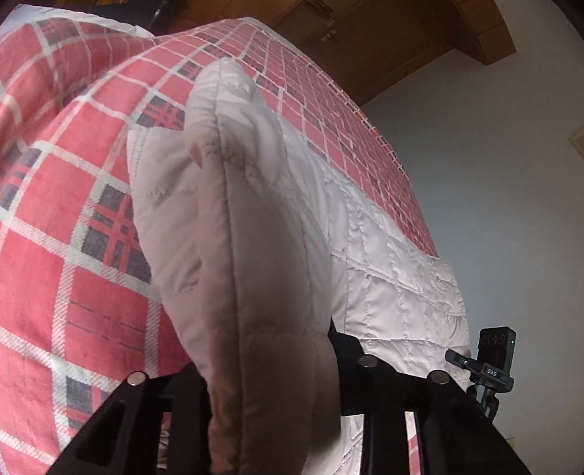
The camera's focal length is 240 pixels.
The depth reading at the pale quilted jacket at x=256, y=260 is 80 millimeters.
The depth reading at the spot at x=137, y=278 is 102 millimeters.
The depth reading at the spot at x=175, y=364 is 97 millimeters.
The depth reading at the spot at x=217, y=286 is 71 millimeters.
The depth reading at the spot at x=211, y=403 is 62 millimeters.
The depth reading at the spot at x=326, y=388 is 75 millimeters.
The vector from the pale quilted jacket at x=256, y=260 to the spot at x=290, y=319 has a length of 23 millimeters.
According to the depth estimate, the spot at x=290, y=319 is 78 millimeters from the camera.
